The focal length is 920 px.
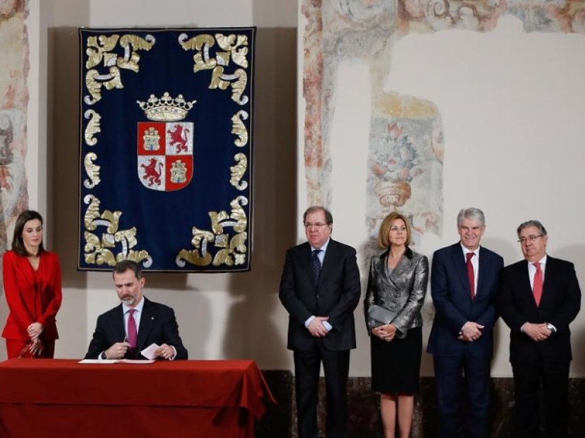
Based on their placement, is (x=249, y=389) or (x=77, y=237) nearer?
(x=249, y=389)

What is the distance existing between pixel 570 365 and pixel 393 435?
1.87 metres

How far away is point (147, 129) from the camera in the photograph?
7879 millimetres

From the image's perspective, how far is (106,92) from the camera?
7.92 meters

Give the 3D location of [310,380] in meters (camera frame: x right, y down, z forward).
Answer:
(0.13, 1.19, 6.78)

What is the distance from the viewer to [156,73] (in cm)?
792

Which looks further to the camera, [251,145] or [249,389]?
[251,145]

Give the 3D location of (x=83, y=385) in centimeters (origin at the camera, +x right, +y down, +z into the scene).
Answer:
(-122, 97, 535)

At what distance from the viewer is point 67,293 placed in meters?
8.34

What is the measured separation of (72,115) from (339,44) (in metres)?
2.55

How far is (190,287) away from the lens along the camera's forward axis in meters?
8.32

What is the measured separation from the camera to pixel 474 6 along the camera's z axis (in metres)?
7.86

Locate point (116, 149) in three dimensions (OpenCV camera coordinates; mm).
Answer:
(-1514, -597, 7883)

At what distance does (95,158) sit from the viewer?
7895mm

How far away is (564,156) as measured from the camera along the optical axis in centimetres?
785

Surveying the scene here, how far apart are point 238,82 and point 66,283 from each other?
2.42 m

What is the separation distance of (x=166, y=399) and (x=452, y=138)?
367cm

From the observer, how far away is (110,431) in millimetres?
5358

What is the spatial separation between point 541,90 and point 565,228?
3.91ft

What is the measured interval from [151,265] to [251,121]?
1.51m

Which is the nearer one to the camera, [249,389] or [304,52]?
[249,389]
